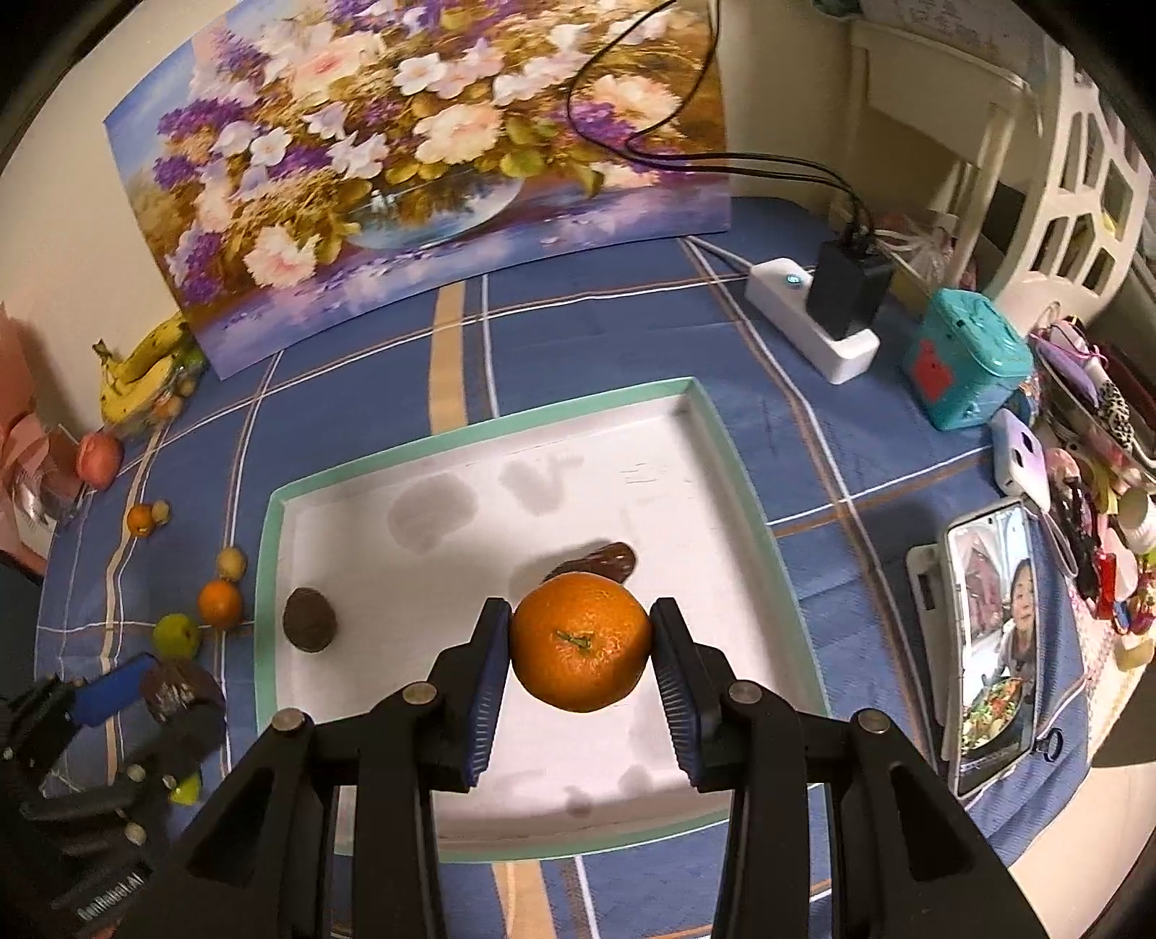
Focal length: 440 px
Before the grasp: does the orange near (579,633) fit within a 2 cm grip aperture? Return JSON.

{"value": false}

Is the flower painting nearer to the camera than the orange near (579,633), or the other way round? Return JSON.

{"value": "orange"}

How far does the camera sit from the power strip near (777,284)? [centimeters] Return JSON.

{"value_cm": 29.1}

